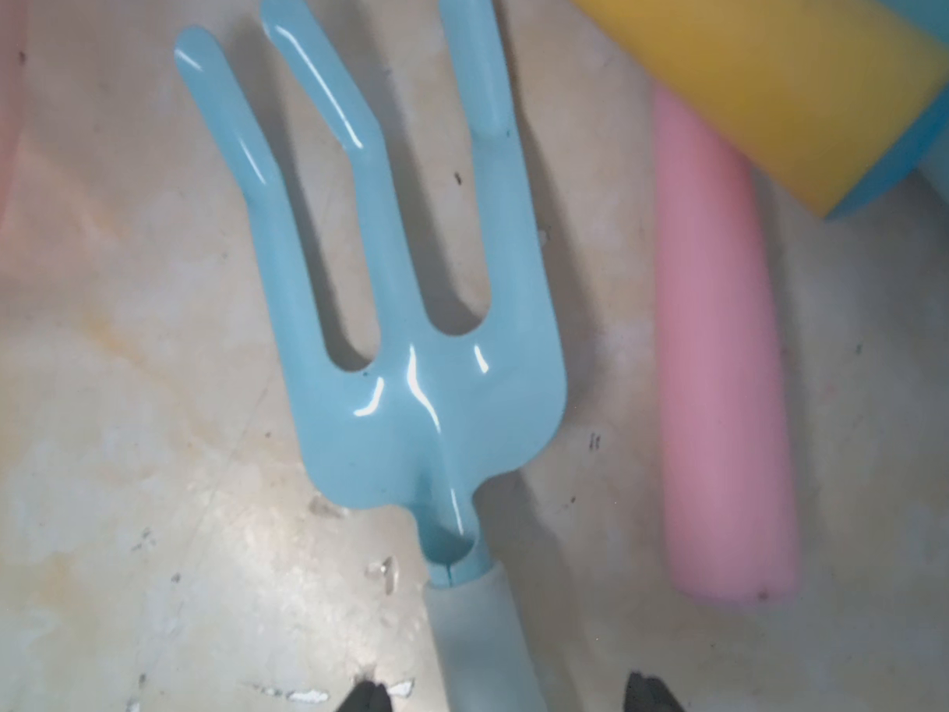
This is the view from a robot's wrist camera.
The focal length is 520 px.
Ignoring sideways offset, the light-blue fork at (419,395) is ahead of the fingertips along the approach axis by 3.3 cm.
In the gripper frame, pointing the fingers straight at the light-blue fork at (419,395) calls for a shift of 1.9 cm to the left and 3.8 cm up.
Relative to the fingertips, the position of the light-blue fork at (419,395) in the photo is higher.
